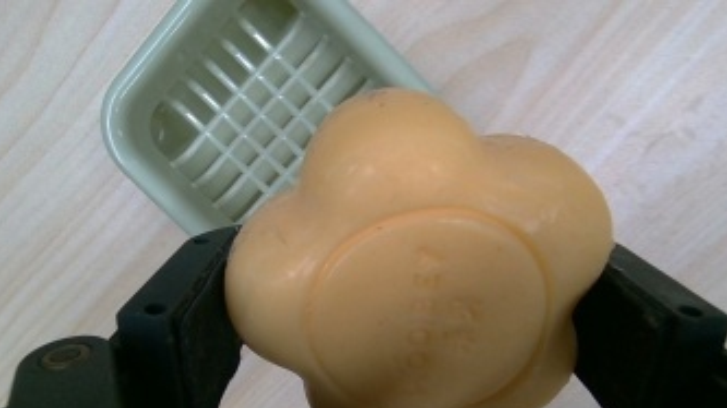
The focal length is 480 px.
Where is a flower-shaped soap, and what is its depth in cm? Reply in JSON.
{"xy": [413, 269], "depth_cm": 7.2}
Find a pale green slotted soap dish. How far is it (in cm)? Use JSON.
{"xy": [245, 66], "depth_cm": 16.4}
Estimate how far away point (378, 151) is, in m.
0.069
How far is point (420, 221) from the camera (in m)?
0.069
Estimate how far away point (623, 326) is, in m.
0.079
